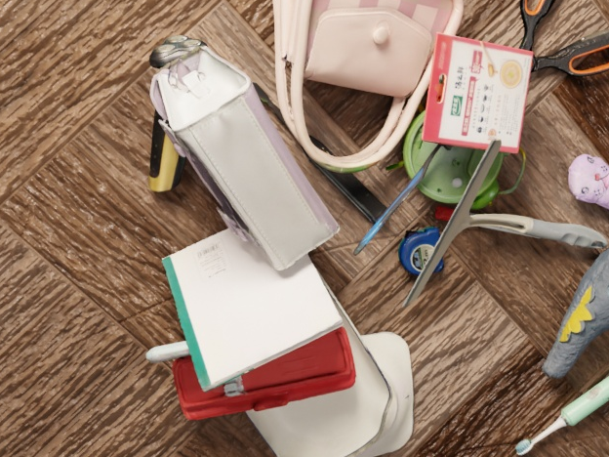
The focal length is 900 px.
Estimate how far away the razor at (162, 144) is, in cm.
95.0
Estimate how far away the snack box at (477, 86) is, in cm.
96.5
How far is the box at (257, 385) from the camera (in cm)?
95.9
